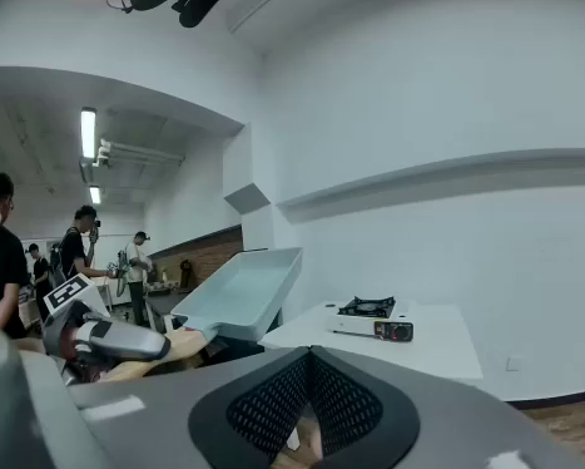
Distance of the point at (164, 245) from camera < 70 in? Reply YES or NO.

NO

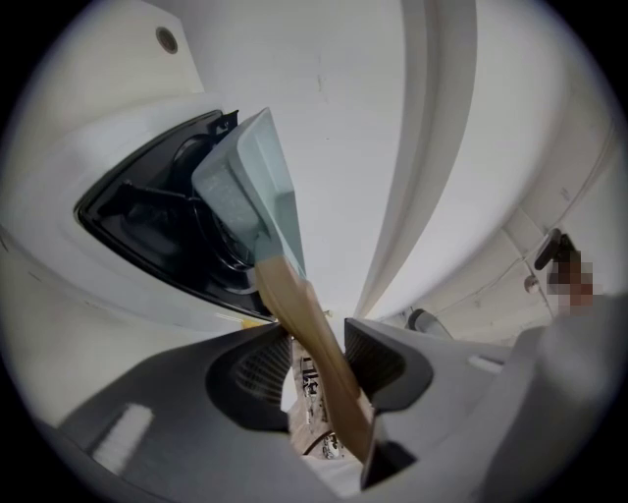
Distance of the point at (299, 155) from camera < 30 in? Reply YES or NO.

YES

